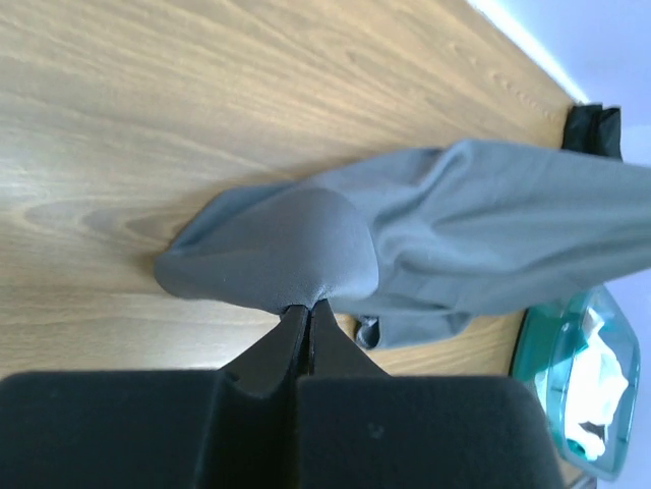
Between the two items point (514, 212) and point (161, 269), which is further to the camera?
point (514, 212)

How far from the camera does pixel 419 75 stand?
41.3 cm

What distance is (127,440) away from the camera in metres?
0.030

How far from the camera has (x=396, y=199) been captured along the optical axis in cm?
32.3

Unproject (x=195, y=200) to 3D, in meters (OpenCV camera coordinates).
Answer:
(-0.089, -0.033, 0.266)

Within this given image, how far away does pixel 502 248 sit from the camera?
1.174 feet

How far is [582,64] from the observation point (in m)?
0.633

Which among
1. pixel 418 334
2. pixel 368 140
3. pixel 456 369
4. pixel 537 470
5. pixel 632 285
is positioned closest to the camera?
pixel 537 470

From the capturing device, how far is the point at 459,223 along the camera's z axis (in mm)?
346

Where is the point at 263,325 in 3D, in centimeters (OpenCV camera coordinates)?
(-4.9, 5.8, 30.5)

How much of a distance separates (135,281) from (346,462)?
0.810ft

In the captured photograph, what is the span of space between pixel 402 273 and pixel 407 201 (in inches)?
2.55

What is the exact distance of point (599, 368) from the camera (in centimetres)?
63.2

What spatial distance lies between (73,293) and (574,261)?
1.359ft

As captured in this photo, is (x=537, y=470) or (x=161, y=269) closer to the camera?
(x=537, y=470)

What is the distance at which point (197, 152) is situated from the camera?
26.6 cm

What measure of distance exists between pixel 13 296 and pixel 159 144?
117 millimetres
